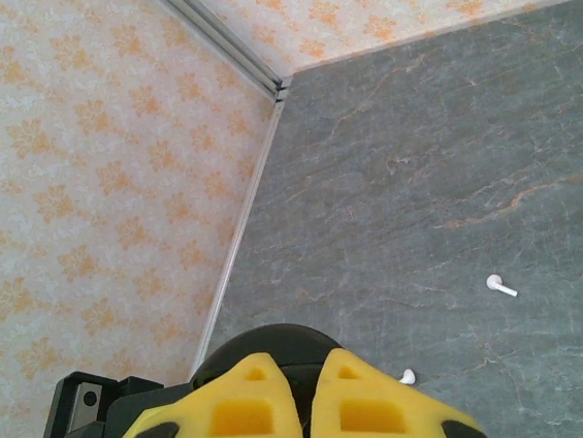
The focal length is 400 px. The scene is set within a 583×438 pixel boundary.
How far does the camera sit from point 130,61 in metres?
0.672

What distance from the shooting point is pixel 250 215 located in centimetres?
75.0

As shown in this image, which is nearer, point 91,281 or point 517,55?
point 517,55

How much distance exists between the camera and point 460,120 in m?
0.538

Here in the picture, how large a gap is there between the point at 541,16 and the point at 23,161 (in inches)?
28.61

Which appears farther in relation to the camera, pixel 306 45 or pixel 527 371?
pixel 306 45

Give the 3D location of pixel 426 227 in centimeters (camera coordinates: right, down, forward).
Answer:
(17.4, 1.1, 51.3)

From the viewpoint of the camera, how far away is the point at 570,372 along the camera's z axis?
0.363 m

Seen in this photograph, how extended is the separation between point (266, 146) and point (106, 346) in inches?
17.82

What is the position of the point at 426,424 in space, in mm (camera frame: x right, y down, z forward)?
(21, 32, 61)

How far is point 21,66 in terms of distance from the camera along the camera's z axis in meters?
0.563

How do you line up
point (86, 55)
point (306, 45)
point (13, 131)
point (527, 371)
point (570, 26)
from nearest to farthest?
1. point (527, 371)
2. point (570, 26)
3. point (13, 131)
4. point (86, 55)
5. point (306, 45)

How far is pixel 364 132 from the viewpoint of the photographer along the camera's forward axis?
0.642 meters

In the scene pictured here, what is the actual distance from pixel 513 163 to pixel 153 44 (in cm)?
59.8

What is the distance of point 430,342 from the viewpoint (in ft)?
1.498

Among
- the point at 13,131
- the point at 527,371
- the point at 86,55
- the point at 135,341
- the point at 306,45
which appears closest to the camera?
the point at 527,371

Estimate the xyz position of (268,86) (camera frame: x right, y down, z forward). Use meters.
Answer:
(-0.048, -0.285, 0.872)

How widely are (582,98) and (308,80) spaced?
475 mm

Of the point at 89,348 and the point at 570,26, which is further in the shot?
the point at 89,348

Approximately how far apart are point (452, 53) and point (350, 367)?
2.030ft

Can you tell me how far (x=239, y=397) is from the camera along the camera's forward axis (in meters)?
0.071

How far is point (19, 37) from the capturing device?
56.1cm

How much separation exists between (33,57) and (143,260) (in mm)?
339
